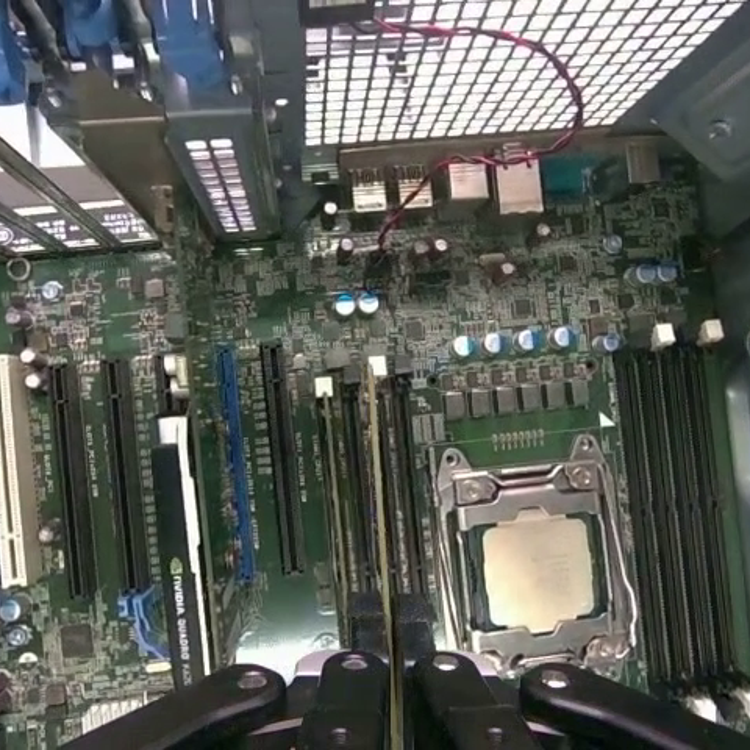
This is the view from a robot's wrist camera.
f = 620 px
left or right: which way does the silver processor go to reach the motherboard at pixel x=133, y=314?
=> left
Is the silver processor narrow enough to fit between fingers with a 2 centimeters opening? Write 1 for yes and 0 for no.
=> 0
Which is it in the photo: is the motherboard at pixel x=133, y=314 up or down from the silver processor?
=> up
